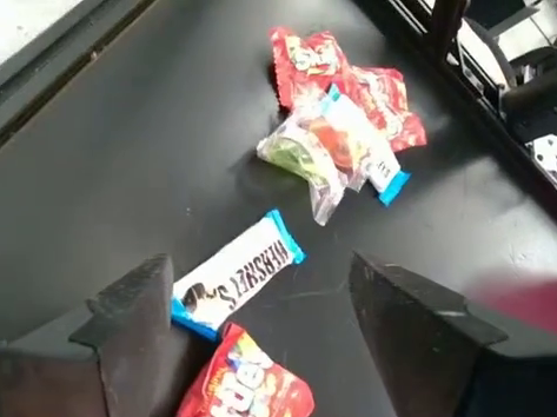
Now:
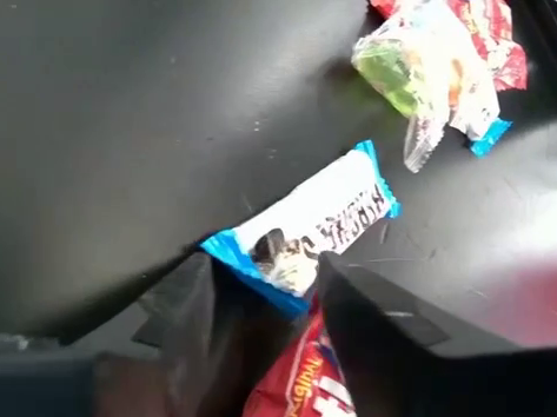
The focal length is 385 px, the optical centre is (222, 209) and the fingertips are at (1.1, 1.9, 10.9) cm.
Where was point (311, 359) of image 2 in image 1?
[220, 367]
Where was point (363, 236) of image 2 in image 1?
[273, 279]
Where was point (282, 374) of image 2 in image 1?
[203, 374]
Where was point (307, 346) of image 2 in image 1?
[218, 359]
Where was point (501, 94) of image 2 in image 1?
[401, 153]
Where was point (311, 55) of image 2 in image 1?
[232, 151]
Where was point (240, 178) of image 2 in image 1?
[177, 249]
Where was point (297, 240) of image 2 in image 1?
[214, 289]
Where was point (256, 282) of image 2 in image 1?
[183, 319]
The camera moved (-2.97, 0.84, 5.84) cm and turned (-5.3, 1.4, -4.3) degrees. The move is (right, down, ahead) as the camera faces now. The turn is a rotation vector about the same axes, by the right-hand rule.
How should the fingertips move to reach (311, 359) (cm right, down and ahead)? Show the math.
Same point in image 1: (220, 367)
Lens distortion: small
With the camera's turn undone = (220, 367) rotated by (5.3, -1.4, 4.3) degrees = (201, 326)
Parallax in x = 201 - 311 = -110 px
Pixels from centre = 201 - 222 = -21 px
Depth = (focal length * move right - pixels from centre * move ahead) / parallax = (385 * (-2.97) - (-21) * 5.84) / (-110) = (-1143.45 - (-122.64)) / (-110) = -1020.81 / (-110) = 9.3 cm
Right of the camera = (x - centre x) * depth / focal length = (311 - 222) * 9.3 / 385 = 2.1 cm
Down from the camera = (y - centre y) * depth / focal length = (359 - 209) * 9.3 / 385 = 3.6 cm
Offset = (right, down, depth) - fingertips = (2.1, 3.6, 9.3) - (1.1, 1.9, 10.9) = (1.0, 1.7, -1.6) cm
Between the fingers? maybe
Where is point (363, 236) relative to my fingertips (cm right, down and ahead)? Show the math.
Same point in image 1: (273, 279)
Lens distortion: small
With the camera's turn undone = (273, 279) rotated by (5.3, -1.4, 4.3) degrees = (259, 246)
Parallax in x = 259 - 363 = -104 px
Pixels from centre = 259 - 222 = 37 px
Depth = (focal length * move right - pixels from centre * move ahead) / parallax = (385 * (-2.97) - 37 * 5.84) / (-104) = (-1143.45 - 216.08) / (-104) = -1359.53 / (-104) = 13.1 cm
Right of the camera = (x - centre x) * depth / focal length = (363 - 222) * 13.1 / 385 = 4.8 cm
Down from the camera = (y - centre y) * depth / focal length = (236 - 209) * 13.1 / 385 = 0.9 cm
Offset = (right, down, depth) - fingertips = (4.8, 0.9, 13.1) - (1.1, 1.9, 10.9) = (3.7, -1.0, 2.2) cm
Between the fingers? no
